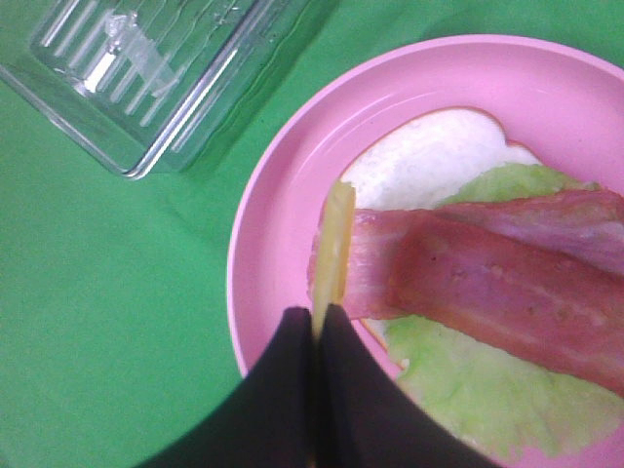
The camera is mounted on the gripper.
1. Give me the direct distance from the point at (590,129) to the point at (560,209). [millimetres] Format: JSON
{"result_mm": 42}
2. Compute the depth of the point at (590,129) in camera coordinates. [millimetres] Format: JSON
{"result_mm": 206}
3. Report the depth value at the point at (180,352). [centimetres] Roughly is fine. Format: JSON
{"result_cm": 25}
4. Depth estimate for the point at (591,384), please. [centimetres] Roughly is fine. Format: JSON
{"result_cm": 19}
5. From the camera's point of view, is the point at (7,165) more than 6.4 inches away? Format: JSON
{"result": true}
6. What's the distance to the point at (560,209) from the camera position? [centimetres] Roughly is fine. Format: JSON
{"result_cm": 19}
